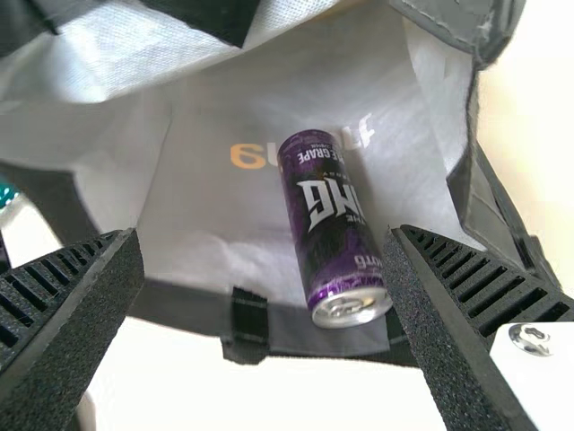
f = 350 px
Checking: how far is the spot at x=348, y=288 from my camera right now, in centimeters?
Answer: 21.3 centimeters
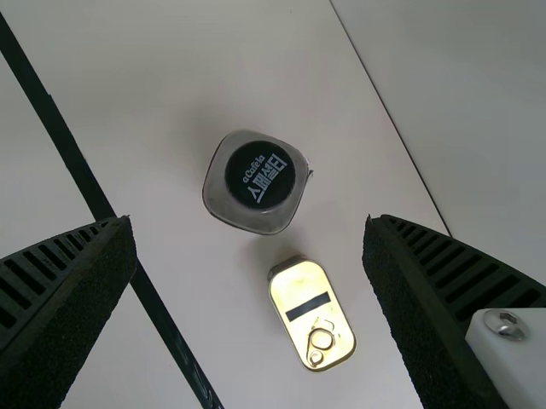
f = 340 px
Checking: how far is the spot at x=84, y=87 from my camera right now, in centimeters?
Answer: 33.1 centimeters
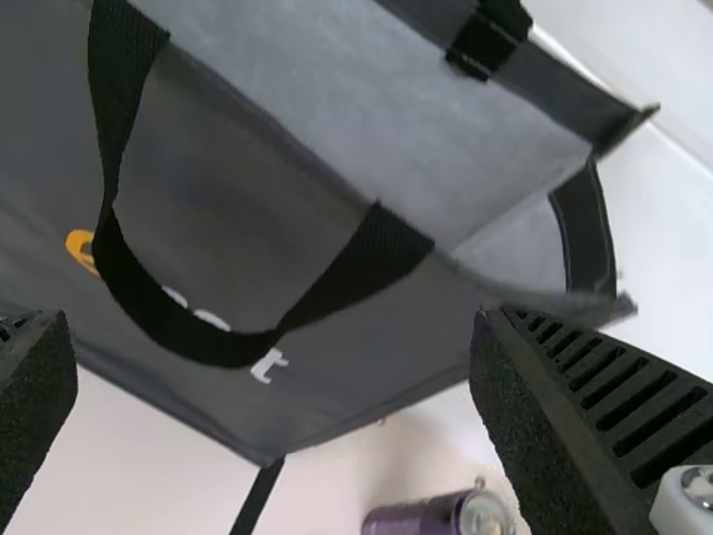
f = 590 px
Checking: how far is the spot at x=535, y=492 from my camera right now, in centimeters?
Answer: 8.6 centimeters
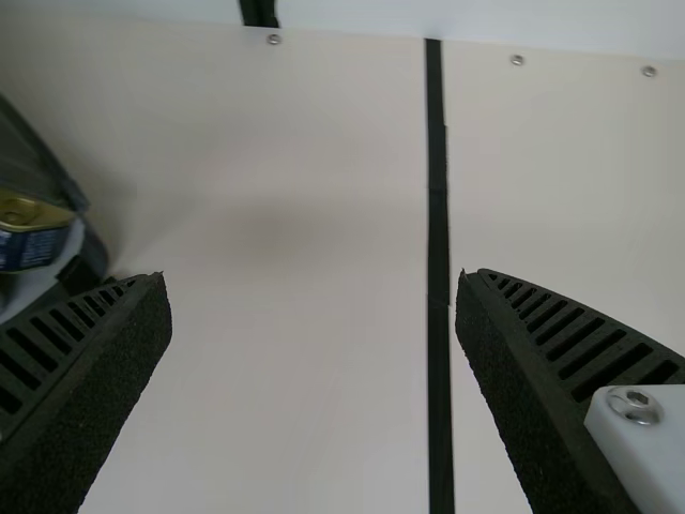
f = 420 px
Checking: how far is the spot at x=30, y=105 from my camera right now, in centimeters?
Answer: 39.6 centimeters
